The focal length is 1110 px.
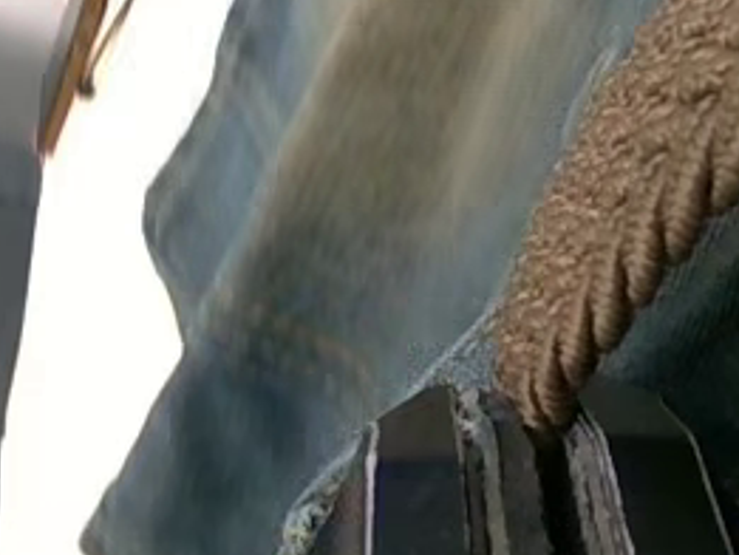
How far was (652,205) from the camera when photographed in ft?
0.245

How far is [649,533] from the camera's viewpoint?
0.066 metres

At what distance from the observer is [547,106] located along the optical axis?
164 millimetres

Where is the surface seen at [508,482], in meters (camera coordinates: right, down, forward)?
(0.009, 0.014, 0.074)

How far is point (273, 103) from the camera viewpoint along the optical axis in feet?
1.079

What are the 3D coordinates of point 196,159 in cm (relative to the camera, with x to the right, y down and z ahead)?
(-6.1, -4.0, 38.9)

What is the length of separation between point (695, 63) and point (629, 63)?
0.39 inches

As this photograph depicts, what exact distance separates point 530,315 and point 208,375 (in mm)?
140

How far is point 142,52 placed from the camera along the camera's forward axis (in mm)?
580

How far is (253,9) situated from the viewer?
36.3cm

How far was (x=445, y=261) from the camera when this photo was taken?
178 millimetres

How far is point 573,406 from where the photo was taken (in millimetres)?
80

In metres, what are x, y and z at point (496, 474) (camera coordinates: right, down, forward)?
(0.009, 0.014, 0.075)

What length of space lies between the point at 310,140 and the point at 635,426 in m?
0.143

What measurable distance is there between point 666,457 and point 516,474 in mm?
10

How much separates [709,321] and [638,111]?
0.026 metres

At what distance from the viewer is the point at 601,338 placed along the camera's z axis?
7.7cm
